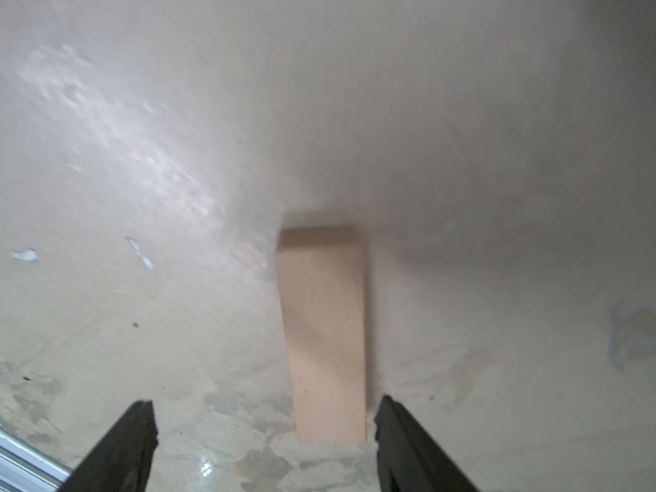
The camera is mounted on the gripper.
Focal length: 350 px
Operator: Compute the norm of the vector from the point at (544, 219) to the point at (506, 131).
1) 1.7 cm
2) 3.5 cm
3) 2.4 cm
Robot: 2
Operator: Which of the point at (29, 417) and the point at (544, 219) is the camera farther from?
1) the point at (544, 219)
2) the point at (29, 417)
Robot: 2
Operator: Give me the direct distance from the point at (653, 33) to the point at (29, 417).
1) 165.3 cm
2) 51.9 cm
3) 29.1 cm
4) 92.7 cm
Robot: 3
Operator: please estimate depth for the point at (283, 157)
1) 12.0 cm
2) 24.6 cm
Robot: 1
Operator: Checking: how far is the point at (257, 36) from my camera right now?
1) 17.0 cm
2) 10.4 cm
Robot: 2
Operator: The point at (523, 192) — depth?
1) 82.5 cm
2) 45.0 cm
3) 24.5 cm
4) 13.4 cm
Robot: 4
